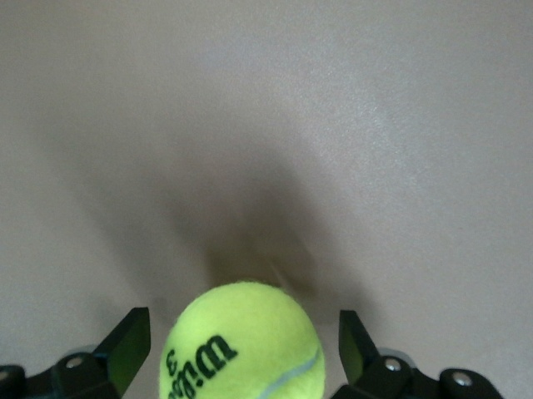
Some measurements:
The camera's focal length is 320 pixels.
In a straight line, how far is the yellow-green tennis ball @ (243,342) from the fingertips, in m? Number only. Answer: 0.052
